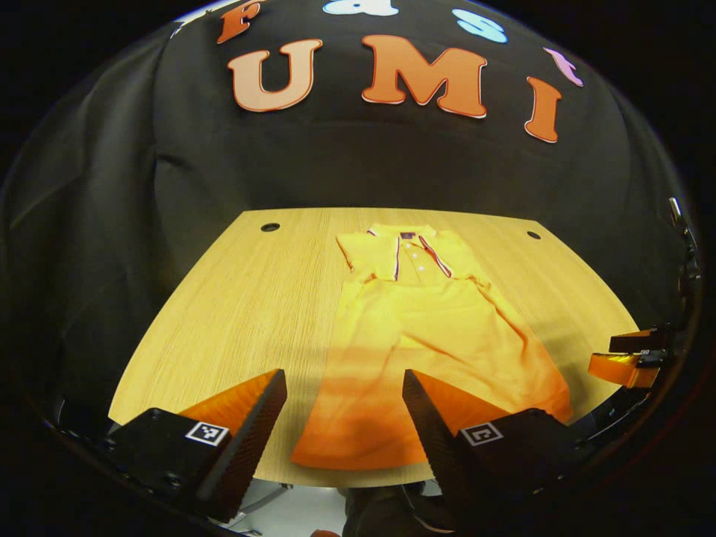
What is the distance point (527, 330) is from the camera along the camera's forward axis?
30.5 centimetres

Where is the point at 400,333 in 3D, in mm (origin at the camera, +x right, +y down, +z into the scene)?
(60, 104, 321)

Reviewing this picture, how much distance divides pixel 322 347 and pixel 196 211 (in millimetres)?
673

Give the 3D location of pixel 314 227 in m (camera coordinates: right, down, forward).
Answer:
(-0.121, -0.132, 0.651)

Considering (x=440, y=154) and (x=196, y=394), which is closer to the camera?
(x=196, y=394)

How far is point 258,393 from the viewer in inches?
3.93

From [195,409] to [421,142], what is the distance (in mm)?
771

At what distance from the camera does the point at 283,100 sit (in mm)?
497

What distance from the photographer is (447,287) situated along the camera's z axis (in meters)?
0.407

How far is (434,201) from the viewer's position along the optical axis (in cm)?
74.3

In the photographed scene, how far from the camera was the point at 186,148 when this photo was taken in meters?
0.511

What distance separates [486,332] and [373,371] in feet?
0.604

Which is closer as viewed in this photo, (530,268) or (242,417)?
(242,417)

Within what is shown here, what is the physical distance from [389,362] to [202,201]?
0.756m

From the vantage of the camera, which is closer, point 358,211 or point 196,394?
point 196,394

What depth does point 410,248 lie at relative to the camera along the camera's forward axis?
0.537 meters

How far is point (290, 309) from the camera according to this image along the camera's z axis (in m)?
0.375

